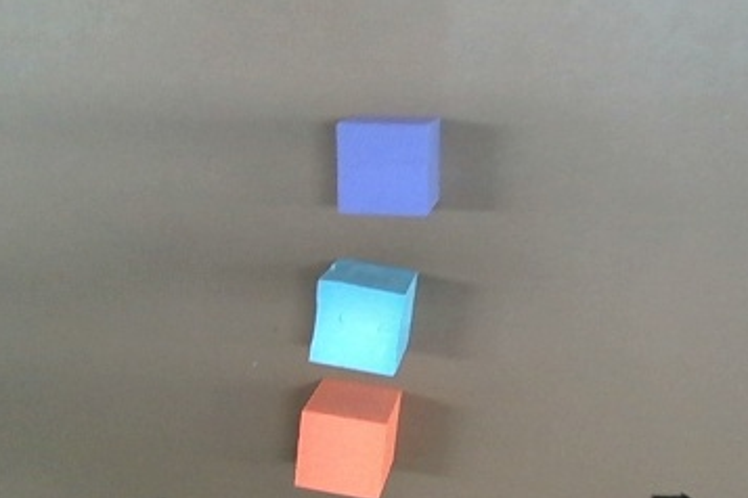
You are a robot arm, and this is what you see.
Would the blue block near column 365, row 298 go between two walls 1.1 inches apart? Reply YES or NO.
NO
